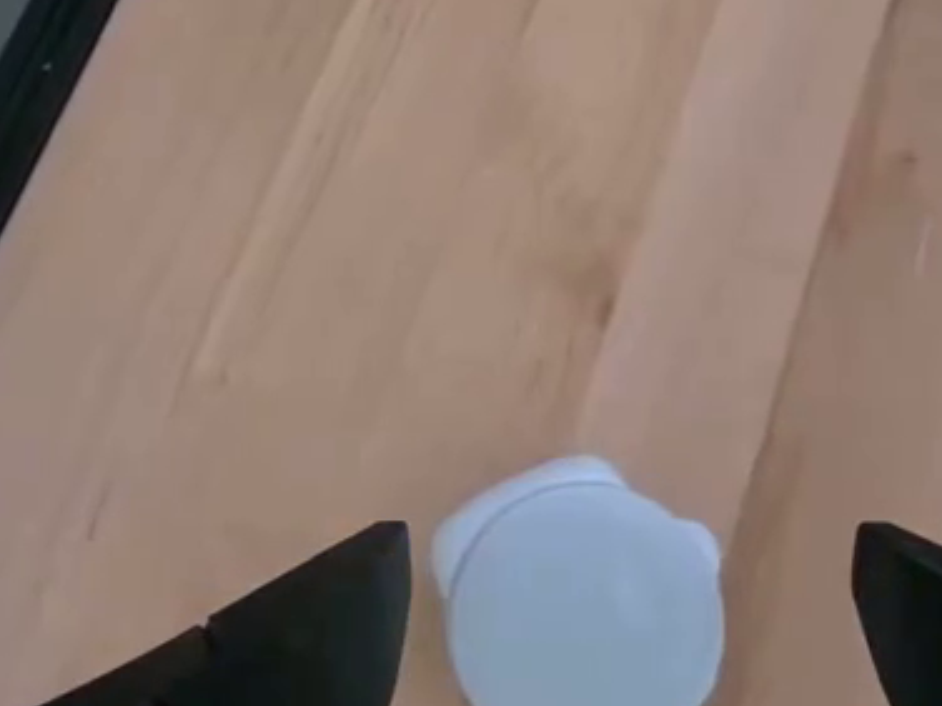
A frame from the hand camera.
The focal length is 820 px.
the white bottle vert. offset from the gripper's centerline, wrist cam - Down: 1 centimeter.
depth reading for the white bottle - 11 centimeters.
